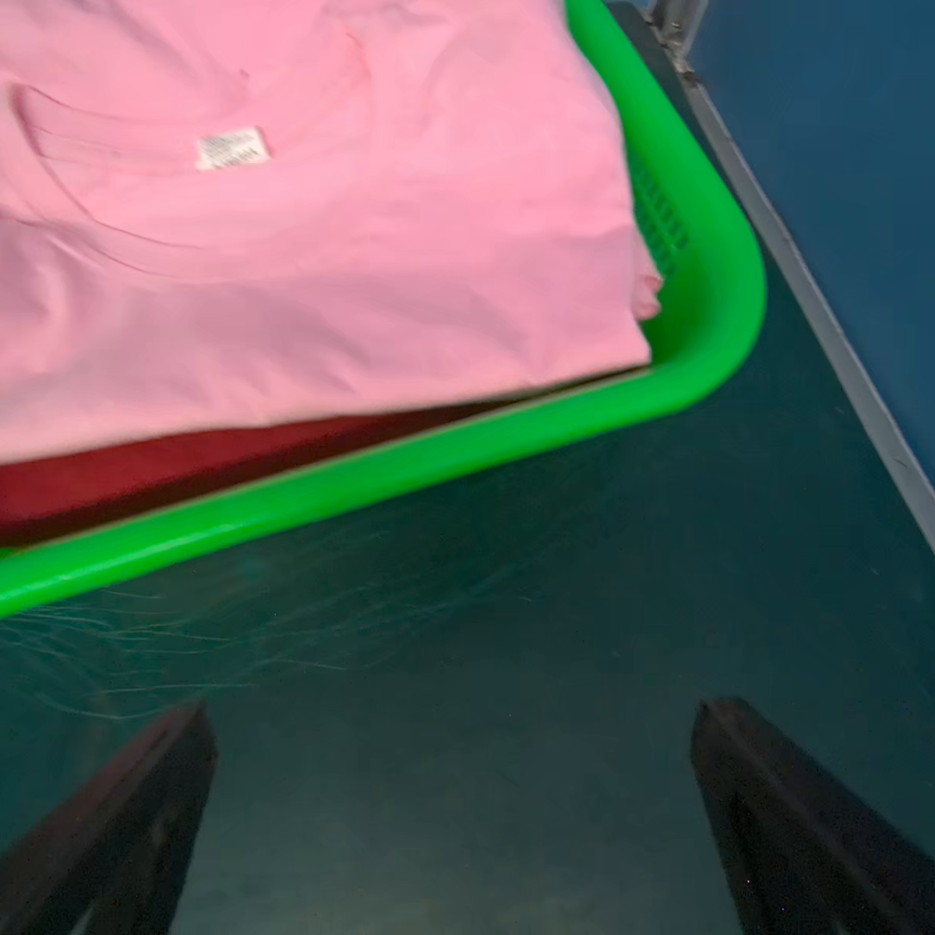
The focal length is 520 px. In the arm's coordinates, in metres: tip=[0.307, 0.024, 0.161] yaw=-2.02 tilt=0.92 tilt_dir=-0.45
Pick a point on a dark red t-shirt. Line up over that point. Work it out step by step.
Dark red t-shirt: pixel (84, 492)
Where the gripper would land: (439, 741)
Offset right in the image ≈ -0.154 m
Offset up in the image ≈ 0.087 m
Image right, in the arm's axes = (cos(yaw), sin(yaw)) = (cos(-2.02), sin(-2.02)) = (-0.434, -0.901)
Image up, in the arm's axes = (-sin(yaw), cos(yaw)) = (0.901, -0.434)
Move = offset right × image right + offset up × image up = -0.154 × (-0.434, -0.901) + 0.087 × (0.901, -0.434) = (0.145, 0.101) m
New position = tip + move = (0.307, 0.024) + (0.145, 0.101) = (0.452, 0.125) m
Length of the move = √(0.145² + 0.101²) = 0.177 m
Lined up before moving (within 0.02 m)? 0.177 ≥ 0.02, so no
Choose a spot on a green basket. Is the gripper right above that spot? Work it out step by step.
Green basket: pixel (263, 520)
Where the gripper would land: (439, 741)
Offset right in the image ≈ -0.063 m
Offset up in the image ≈ 0.064 m
Image right, in the arm's axes = (cos(yaw), sin(yaw)) = (cos(-2.02), sin(-2.02)) = (-0.434, -0.901)
Image up, in the arm's axes = (-sin(yaw), cos(yaw)) = (0.901, -0.434)
Move = offset right × image right + offset up × image up = -0.063 × (-0.434, -0.901) + 0.064 × (0.901, -0.434) = (0.085, 0.029) m
New position = tip + move = (0.307, 0.024) + (0.085, 0.029) = (0.392, 0.053) m
Length of the move = √(0.085² + 0.029²) = 0.090 m
Lined up (within 0.02 m)? 0.090 ≥ 0.02, so no
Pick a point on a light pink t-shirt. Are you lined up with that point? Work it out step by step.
Light pink t-shirt: pixel (263, 266)
Where the gripper would land: (439, 741)
Offset right in the image ≈ -0.088 m
Offset up in the image ≈ 0.190 m
Image right, in the arm's axes = (cos(yaw), sin(yaw)) = (cos(-2.02), sin(-2.02)) = (-0.434, -0.901)
Image up, in the arm's axes = (-sin(yaw), cos(yaw)) = (0.901, -0.434)
Move = offset right × image right + offset up × image up = -0.088 × (-0.434, -0.901) + 0.190 × (0.901, -0.434) = (0.209, -0.003) m
New position = tip + move = (0.307, 0.024) + (0.209, -0.003) = (0.516, 0.021) m
Length of the move = √(0.209² + (-0.003)²) = 0.209 m
Lined up (within 0.02 m)? 0.209 ≥ 0.02, so no
